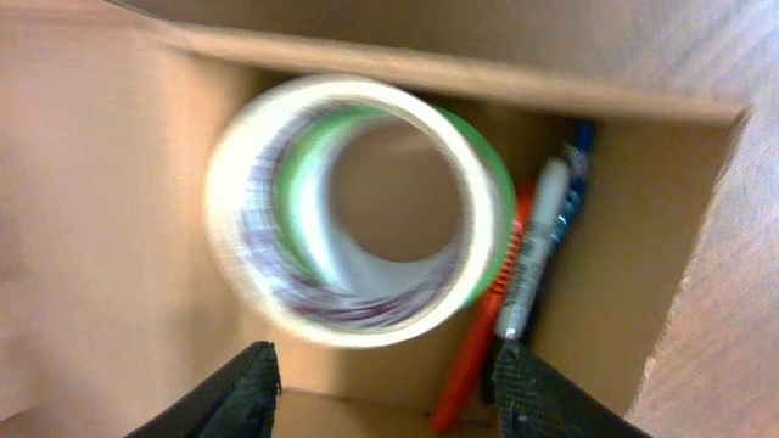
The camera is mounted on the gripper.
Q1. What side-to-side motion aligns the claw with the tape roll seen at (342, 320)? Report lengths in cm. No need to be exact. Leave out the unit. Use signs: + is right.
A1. -2

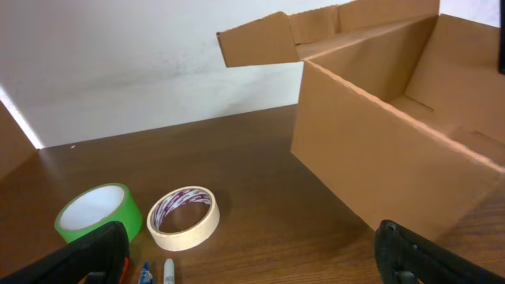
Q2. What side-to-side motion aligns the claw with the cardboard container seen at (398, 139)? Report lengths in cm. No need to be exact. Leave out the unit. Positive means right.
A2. 8

